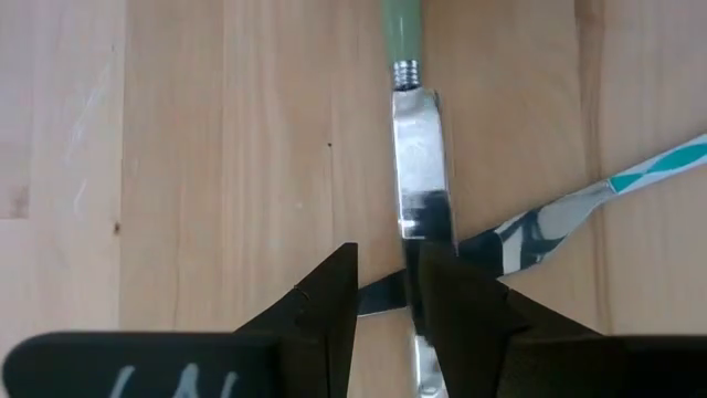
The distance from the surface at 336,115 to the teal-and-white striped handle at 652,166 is 4.5 inches.
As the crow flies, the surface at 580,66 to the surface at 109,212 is 7.8 inches.
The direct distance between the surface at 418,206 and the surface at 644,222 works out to 3.1 inches.
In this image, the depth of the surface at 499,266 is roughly 5.0 inches.
